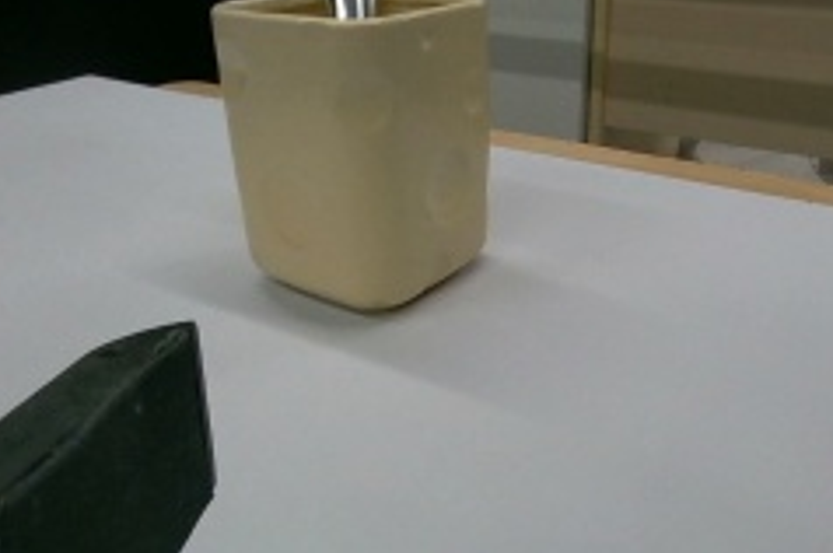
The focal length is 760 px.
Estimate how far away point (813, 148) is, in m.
1.38
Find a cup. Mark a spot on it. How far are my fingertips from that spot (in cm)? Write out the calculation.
Where the fingertips would meet: at (548, 347), depth ~ 11.2 cm
Cup: at (358, 96), depth ~ 24.7 cm
Ahead = object depth - fingertip depth = 24.7 - 11.2 = 13.5 cm
Right of the fingertips ~ -5.1 cm
Down from the fingertips ~ -7.4 cm
Straight-line distance = sqrt(ahead**2 + right**2 + down**2) = sqrt(13.5**2 + (-5.1)**2 + (-7.4)**2) = 16.2 cm
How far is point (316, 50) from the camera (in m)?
0.24
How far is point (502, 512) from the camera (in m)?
0.20
